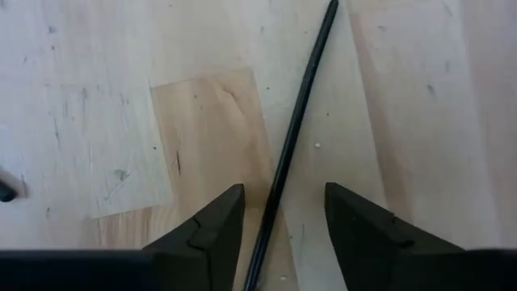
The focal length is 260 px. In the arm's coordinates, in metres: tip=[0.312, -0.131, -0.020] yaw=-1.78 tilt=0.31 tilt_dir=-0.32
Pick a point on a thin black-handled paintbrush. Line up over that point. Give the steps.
Thin black-handled paintbrush: at (295, 137)
Going straight down, the gripper lands at: (285, 193)
Gap right in the picture ≈ 0.003 m
Gap up in the picture ≈ 0.023 m
Picture right, in the arm's axes = (cos(yaw), sin(yaw)) = (cos(-1.78), sin(-1.78)) = (-0.208, -0.978)
Picture up, in the arm's axes = (-sin(yaw), cos(yaw)) = (0.978, -0.208)
Move = gap right × picture right + gap up × picture up = 0.003 × (-0.208, -0.978) + 0.023 × (0.978, -0.208) = (0.022, -0.008) m
Target = tip + move = (0.312, -0.131) + (0.022, -0.008) = (0.334, -0.139) m
Length of the move = √(0.022² + (-0.008)²) = 0.023 m
Lined up before the move (within 0.02 m)? 0.023 ≥ 0.02, so no
